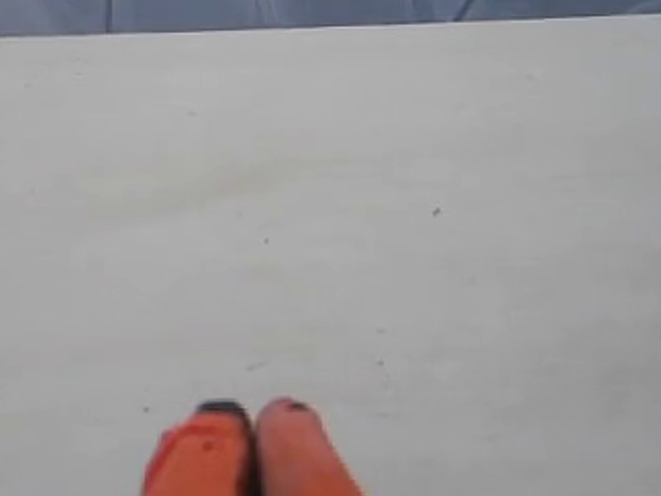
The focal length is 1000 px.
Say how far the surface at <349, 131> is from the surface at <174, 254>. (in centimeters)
roughly 14.3 cm
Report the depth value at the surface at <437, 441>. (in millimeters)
The surface at <437, 441> sits about 369 mm away.
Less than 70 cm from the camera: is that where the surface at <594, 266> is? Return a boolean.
true
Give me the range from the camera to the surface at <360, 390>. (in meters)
Somewhere near 0.389 m.
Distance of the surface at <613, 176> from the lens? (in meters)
I'd estimate 0.516 m.
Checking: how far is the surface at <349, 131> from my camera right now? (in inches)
That's 21.9 in.
